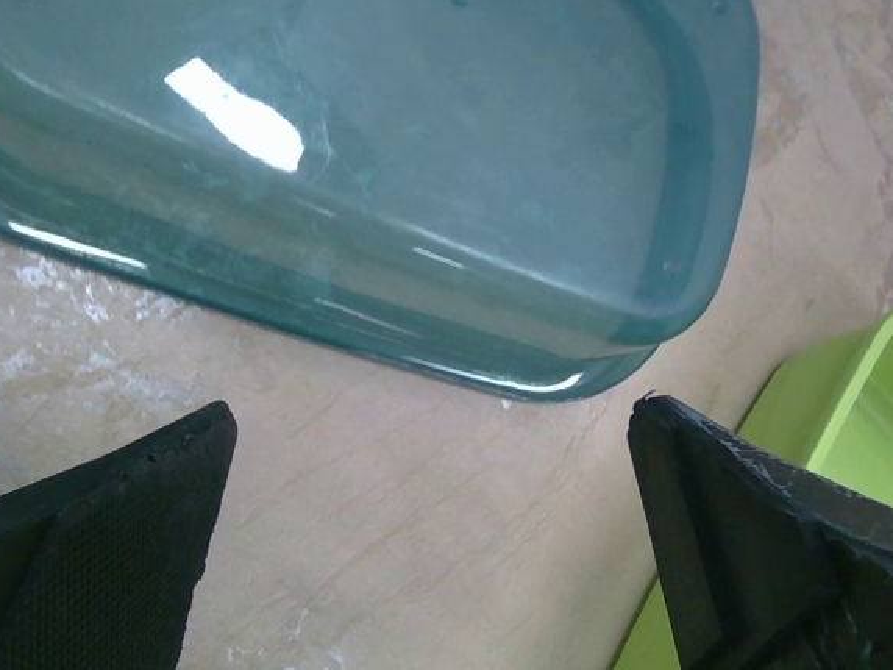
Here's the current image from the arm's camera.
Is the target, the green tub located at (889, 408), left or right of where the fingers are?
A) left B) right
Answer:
B
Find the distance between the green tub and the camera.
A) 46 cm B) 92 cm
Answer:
A
